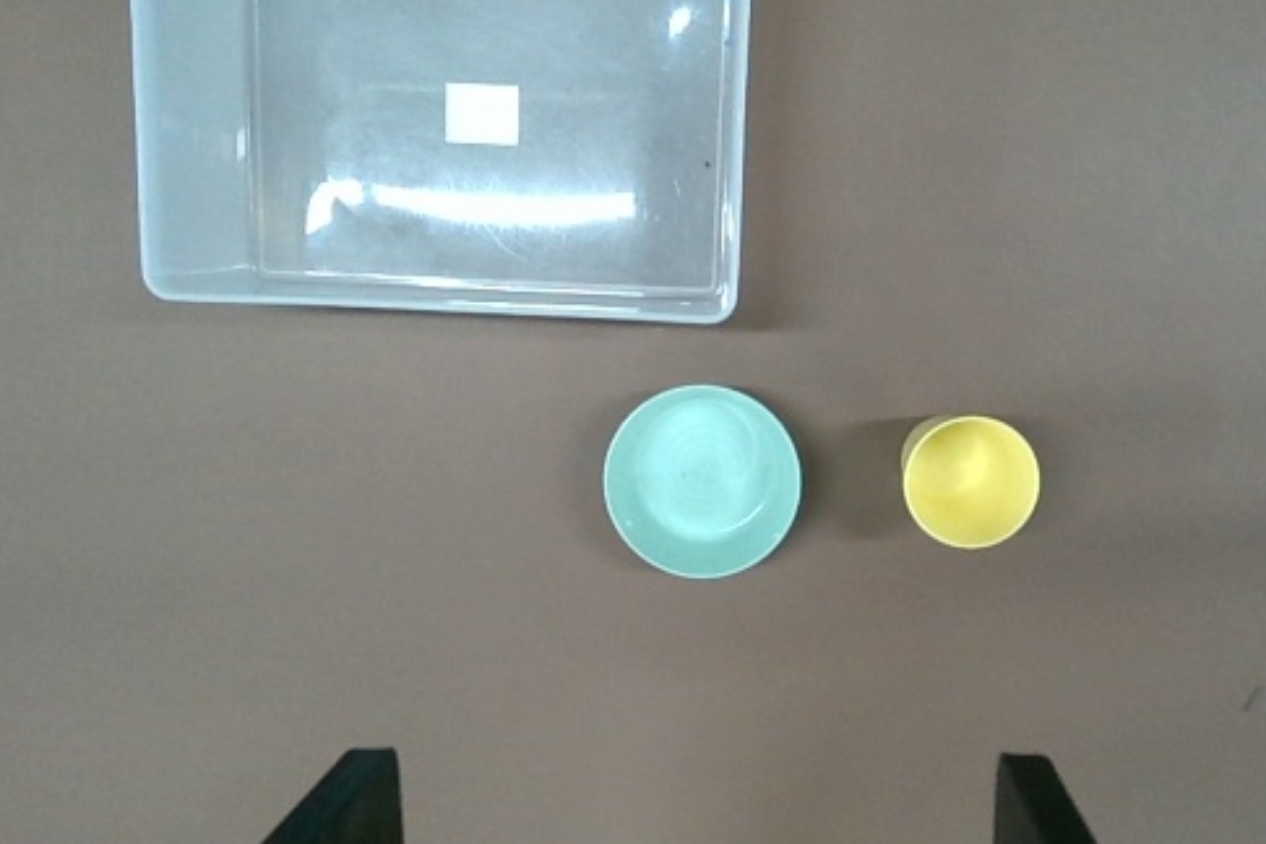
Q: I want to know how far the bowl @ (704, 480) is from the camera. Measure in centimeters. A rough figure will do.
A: roughly 66 cm
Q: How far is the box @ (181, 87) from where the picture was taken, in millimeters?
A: roughly 555 mm
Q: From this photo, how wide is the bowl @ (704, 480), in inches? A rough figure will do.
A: roughly 5 in
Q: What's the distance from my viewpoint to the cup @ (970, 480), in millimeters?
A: roughly 631 mm
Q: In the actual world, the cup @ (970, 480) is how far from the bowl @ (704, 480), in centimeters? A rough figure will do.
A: roughly 17 cm
